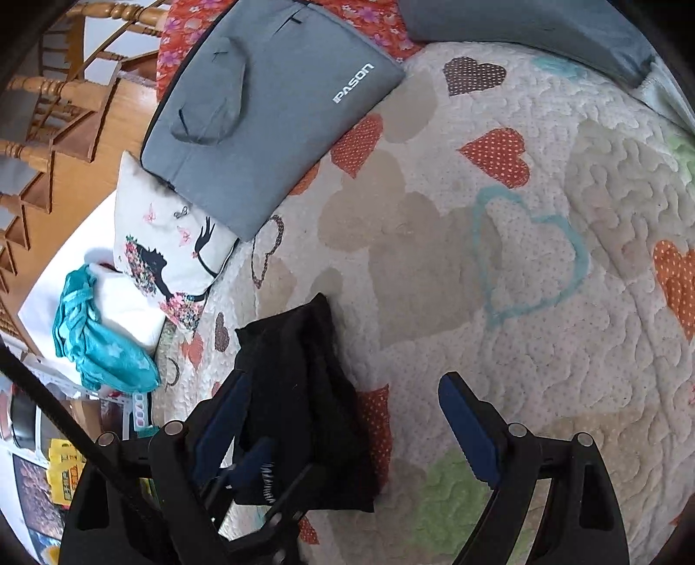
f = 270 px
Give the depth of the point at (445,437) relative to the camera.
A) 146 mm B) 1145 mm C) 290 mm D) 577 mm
A
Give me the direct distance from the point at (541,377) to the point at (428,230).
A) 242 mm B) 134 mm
B
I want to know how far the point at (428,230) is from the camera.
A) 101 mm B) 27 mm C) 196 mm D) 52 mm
C
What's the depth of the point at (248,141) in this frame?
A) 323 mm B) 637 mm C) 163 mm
A
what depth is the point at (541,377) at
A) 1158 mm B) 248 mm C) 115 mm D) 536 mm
C
